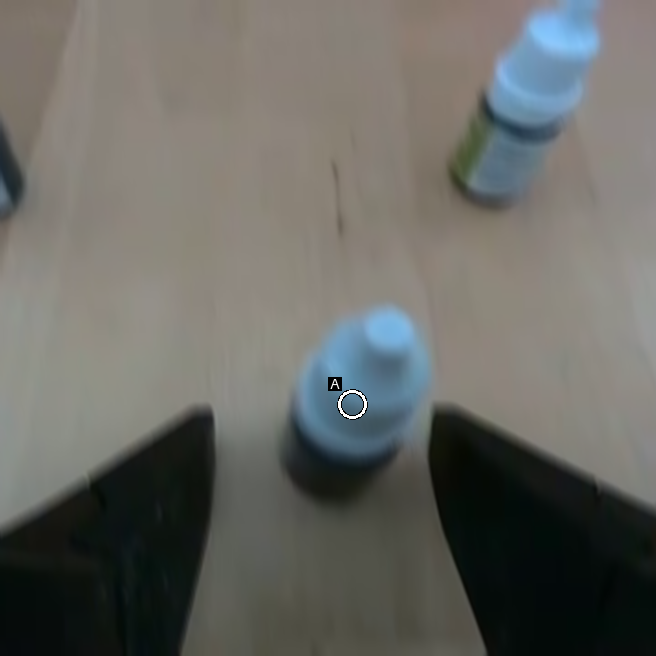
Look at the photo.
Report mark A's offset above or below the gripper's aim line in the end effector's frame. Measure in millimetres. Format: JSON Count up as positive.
{"up_mm": 19}
